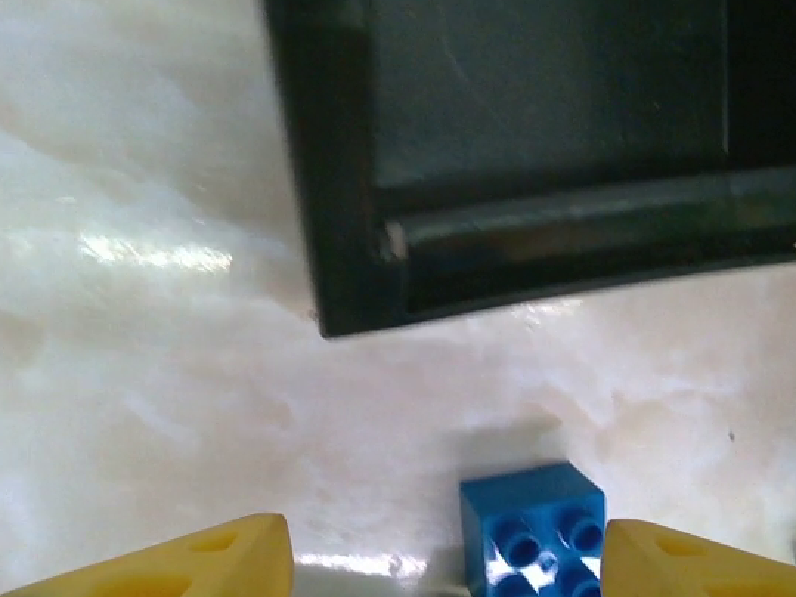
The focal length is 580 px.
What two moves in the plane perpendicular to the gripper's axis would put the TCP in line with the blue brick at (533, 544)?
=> Right 2.0 cm; down 3.1 cm
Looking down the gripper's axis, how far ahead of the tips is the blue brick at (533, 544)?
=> Approximately 3.0 cm
